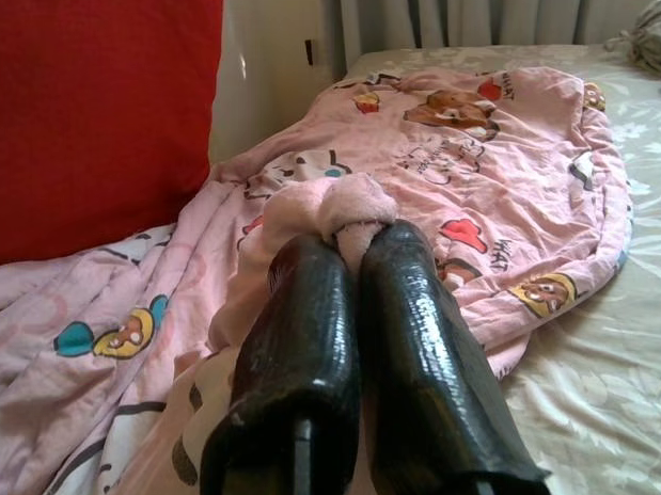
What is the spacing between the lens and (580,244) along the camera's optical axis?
0.543 m

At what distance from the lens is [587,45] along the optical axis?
3.949 ft

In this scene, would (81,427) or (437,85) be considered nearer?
(81,427)

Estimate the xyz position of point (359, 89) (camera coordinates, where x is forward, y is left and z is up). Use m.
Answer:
(1.040, -0.069, 0.388)

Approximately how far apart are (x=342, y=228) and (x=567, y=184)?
2.291 ft

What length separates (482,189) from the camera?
681 millimetres

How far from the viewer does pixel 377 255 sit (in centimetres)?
7.5

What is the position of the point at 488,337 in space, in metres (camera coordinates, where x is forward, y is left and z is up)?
(0.435, -0.160, -0.092)

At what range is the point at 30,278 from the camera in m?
0.511

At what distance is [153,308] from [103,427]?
13.3 cm

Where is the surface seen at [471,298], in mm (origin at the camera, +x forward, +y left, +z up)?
(472, -155, -56)

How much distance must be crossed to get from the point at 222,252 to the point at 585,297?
0.470m

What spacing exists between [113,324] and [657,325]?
60.3cm

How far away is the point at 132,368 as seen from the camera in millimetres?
449

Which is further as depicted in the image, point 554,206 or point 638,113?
point 638,113

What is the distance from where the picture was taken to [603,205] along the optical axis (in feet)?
2.024

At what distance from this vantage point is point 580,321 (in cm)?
49.0

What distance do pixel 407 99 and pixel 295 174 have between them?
38.8 centimetres

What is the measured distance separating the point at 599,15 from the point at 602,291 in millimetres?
1031

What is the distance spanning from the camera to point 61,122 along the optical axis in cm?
48.2

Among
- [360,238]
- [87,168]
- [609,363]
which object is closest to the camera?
[360,238]

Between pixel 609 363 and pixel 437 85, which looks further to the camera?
pixel 437 85

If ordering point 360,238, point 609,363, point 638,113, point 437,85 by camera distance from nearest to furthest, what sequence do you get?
point 360,238
point 609,363
point 638,113
point 437,85
